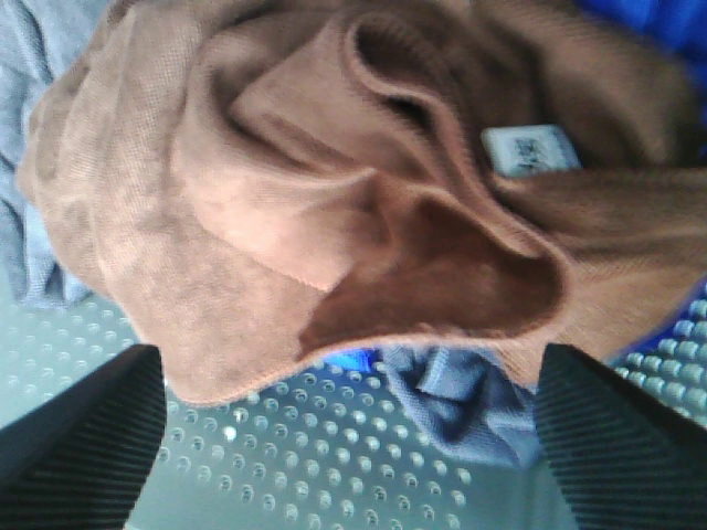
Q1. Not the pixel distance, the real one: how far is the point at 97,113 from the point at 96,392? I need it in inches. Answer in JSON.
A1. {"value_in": 4.5}

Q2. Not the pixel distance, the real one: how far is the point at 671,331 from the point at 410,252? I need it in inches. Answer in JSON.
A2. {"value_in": 4.0}

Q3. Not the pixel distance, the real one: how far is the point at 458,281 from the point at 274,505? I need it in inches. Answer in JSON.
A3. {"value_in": 5.1}

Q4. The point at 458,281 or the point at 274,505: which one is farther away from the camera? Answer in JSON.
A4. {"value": "point at 274,505"}

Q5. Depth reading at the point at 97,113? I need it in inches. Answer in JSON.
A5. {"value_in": 7.0}

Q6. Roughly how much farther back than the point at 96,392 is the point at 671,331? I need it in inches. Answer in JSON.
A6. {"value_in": 4.1}

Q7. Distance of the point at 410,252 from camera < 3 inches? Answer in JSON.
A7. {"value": false}

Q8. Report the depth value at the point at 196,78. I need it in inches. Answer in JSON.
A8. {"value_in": 6.5}

